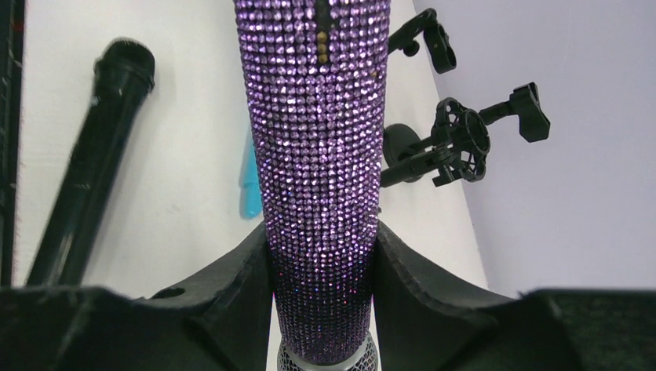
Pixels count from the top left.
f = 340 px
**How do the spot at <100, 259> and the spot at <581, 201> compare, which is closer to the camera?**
The spot at <100, 259>

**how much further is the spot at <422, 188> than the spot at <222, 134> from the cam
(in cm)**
About 22.8 cm

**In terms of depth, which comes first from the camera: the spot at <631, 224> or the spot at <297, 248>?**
The spot at <297, 248>

